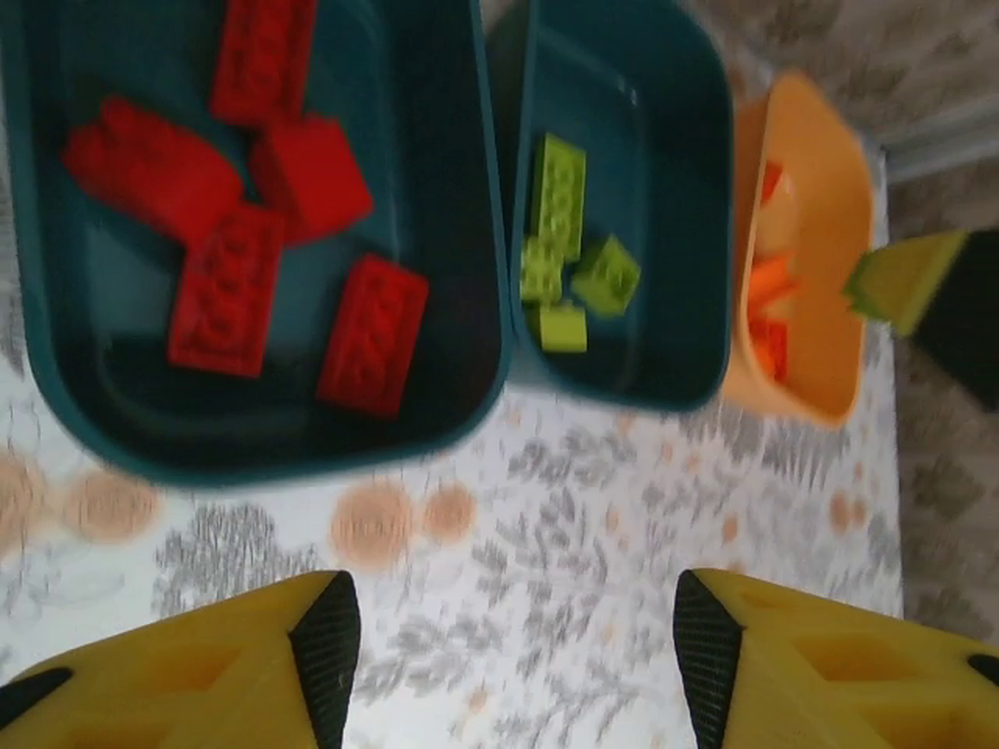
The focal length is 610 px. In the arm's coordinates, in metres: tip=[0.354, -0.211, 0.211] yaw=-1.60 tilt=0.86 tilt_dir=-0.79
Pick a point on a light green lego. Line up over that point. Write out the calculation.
Light green lego: at (906, 273)
Spot straight below the gripper: (213, 513)
Error right in the image ≈ 0.157 m
Error up in the image ≈ 0.079 m
Image right, in the arm's axes = (cos(yaw), sin(yaw)) = (cos(-1.60), sin(-1.60)) = (-0.029, -1.000)
Image up, in the arm's axes = (-sin(yaw), cos(yaw)) = (1.000, -0.029)
Move = error right · image right + error up · image up = 0.157 · (-0.029, -1.000) + 0.079 · (1.000, -0.029) = (0.074, -0.159) m
Goal = tip + move = (0.354, -0.211) + (0.074, -0.159) = (0.428, -0.370) m
Distance to move = √(0.074² + (-0.159)²) = 0.175 m
Lined up before moving (within 0.02 m)? 0.175 ≥ 0.02, so no
